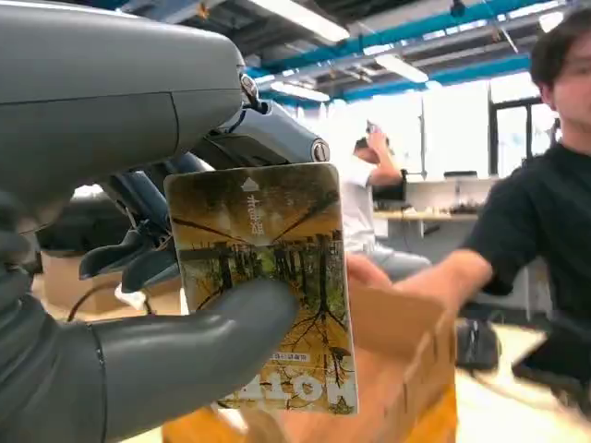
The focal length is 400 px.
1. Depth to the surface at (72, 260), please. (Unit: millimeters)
Approx. 796mm.
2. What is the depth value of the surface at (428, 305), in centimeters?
Approx. 35cm.
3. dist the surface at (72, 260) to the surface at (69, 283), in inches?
Approx. 2in.
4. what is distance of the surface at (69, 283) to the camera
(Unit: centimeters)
Approx. 81cm.
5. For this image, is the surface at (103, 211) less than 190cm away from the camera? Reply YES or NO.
YES.
